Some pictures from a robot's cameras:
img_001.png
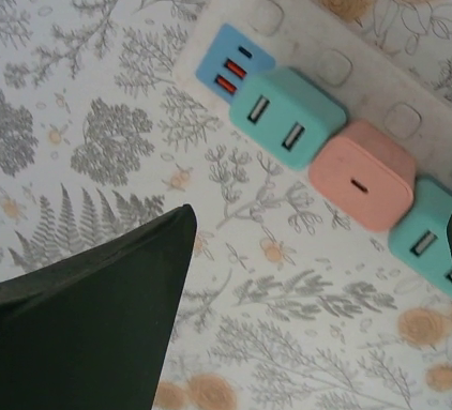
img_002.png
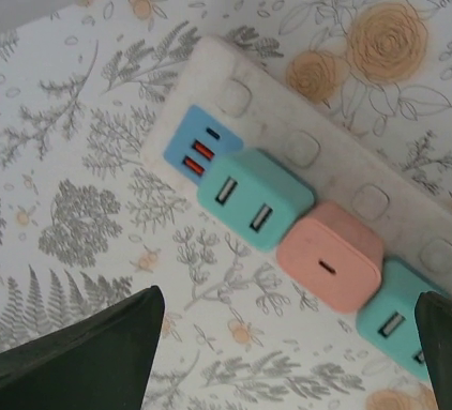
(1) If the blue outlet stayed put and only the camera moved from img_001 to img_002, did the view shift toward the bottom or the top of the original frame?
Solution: the top
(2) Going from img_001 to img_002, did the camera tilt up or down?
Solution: up
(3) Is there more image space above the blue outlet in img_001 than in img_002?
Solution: no
